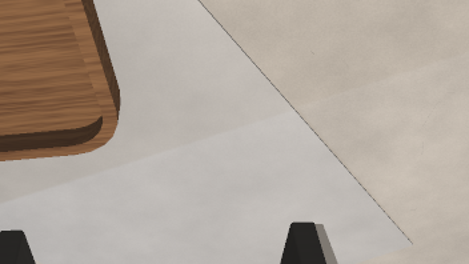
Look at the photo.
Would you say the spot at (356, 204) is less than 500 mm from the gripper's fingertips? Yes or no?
Yes.
